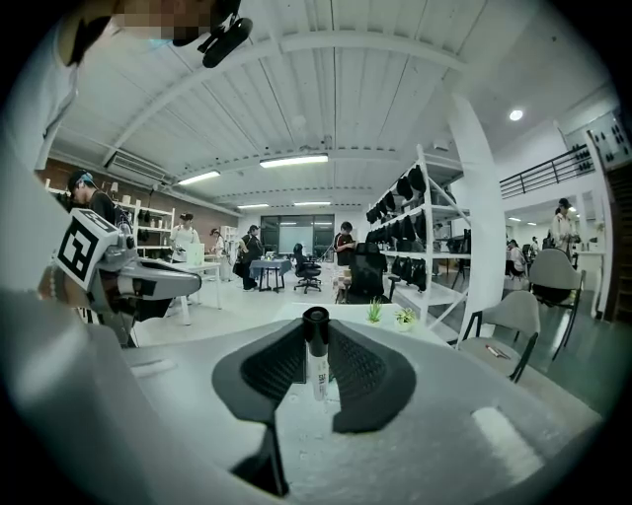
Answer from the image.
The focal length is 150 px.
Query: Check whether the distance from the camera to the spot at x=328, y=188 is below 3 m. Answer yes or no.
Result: No.
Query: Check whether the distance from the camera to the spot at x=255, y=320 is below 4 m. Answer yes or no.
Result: Yes.
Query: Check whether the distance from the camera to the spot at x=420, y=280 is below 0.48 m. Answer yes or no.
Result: No.
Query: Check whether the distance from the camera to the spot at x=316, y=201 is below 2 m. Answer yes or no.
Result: No.
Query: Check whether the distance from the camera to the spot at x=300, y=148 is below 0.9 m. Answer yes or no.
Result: No.
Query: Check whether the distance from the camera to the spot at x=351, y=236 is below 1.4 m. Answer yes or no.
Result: No.
